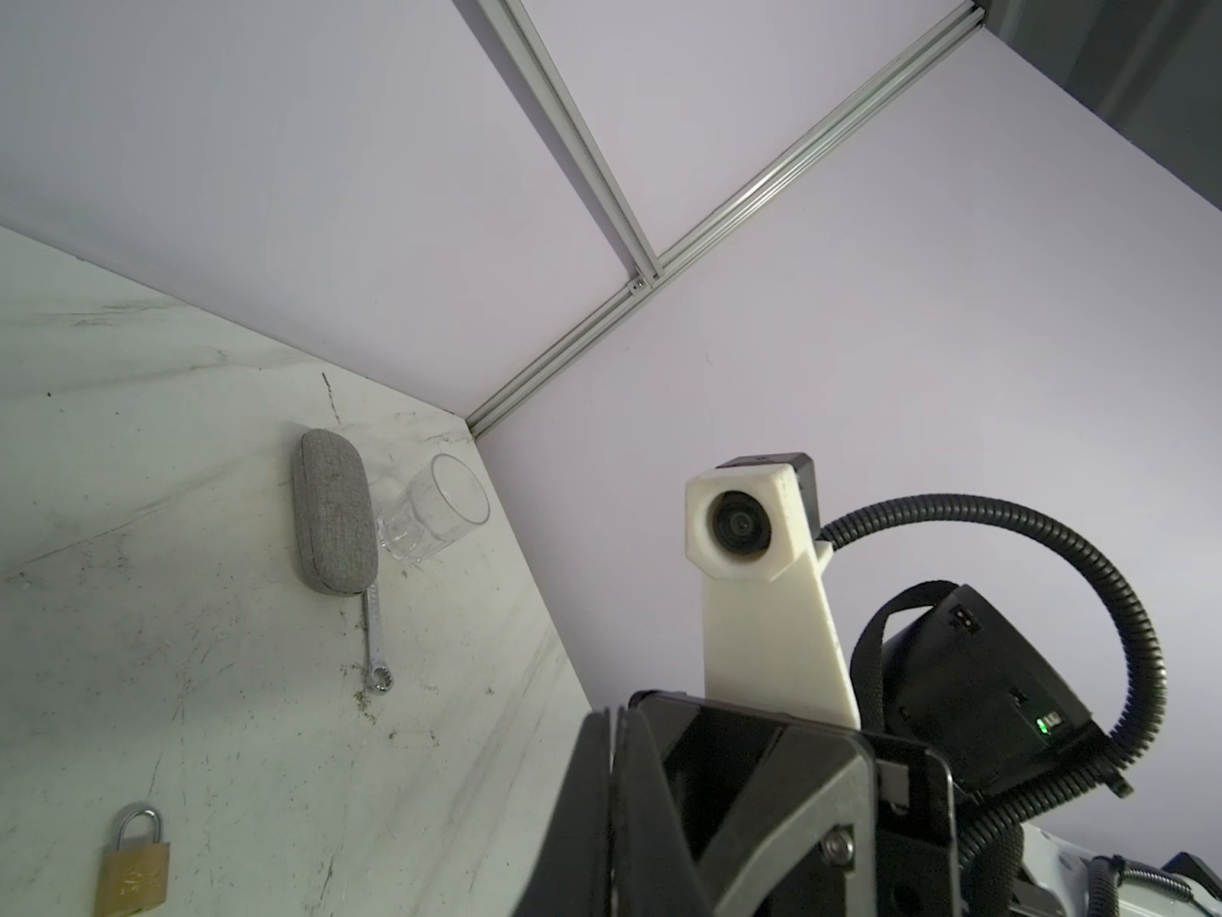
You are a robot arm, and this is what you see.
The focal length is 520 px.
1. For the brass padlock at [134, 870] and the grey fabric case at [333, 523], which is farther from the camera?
grey fabric case
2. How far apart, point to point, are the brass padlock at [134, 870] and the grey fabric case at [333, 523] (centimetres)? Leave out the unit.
23.4
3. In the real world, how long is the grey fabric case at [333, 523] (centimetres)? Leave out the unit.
15.7
